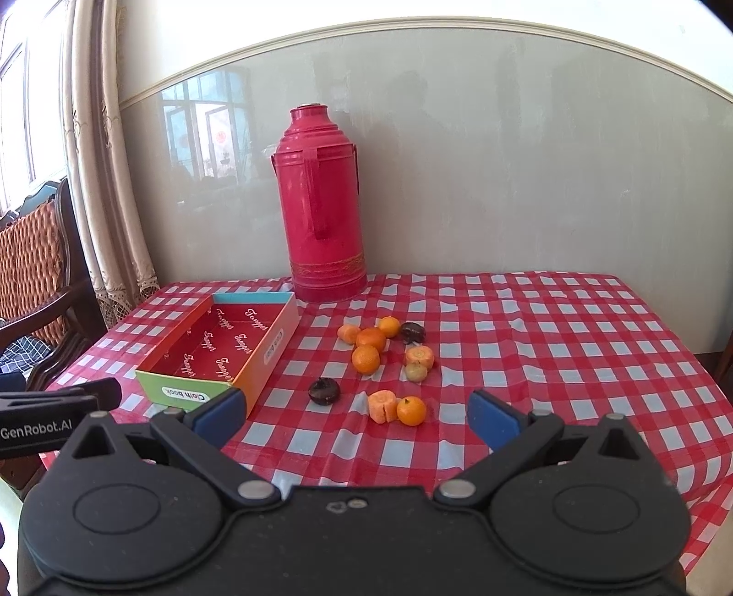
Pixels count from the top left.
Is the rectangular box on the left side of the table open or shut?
The box is open at the top.

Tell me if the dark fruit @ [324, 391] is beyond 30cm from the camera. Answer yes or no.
yes

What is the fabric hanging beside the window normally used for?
It is a curtain, used to block light and give privacy.

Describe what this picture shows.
Two black robot gripper arms face a table with a red and white checked cloth, holding an open box, a tall red flask and a scattering of orange and dark fruits.

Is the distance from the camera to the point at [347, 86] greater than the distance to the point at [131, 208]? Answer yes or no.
no

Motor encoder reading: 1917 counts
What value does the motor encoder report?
1917 counts

